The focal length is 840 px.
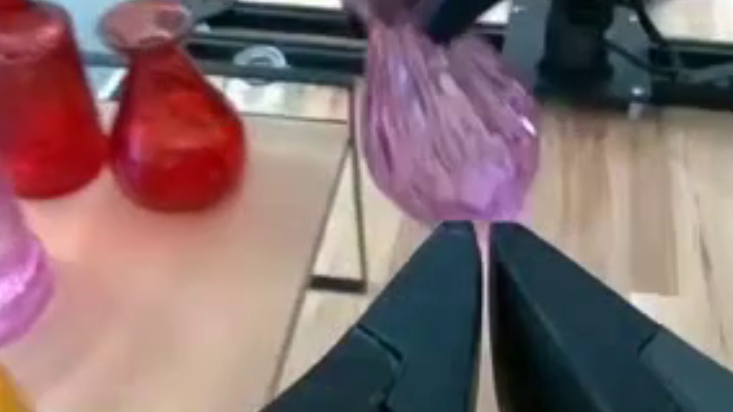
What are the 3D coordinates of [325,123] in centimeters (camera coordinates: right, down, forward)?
(-2.3, -4.8, 47.8)

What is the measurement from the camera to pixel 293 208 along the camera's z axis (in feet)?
1.426

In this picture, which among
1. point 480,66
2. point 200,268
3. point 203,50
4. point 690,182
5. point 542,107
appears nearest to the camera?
point 480,66

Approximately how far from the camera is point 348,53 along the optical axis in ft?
2.451

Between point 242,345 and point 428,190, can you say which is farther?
point 242,345

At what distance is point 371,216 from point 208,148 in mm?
231

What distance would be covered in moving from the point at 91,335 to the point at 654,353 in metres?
0.351

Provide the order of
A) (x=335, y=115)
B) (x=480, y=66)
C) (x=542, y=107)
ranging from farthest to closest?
(x=542, y=107), (x=335, y=115), (x=480, y=66)

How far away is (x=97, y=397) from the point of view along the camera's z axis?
14.38 inches

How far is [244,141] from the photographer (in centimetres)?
43.5

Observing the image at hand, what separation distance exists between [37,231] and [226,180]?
0.319ft

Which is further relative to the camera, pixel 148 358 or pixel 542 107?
pixel 542 107

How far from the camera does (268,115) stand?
486mm

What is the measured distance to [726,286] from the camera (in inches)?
22.28

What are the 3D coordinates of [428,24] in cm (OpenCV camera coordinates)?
(1.9, -5.4, 24.5)

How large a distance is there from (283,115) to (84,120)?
4.30 inches

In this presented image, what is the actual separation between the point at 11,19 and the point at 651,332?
1.251 ft

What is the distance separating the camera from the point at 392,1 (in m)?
0.240

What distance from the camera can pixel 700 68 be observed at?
0.692 metres

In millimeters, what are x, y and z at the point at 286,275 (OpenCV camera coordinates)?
(-37, 32, 406)

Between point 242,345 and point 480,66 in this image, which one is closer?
point 480,66

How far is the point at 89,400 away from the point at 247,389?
2.56 inches

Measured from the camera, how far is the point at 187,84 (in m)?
0.402
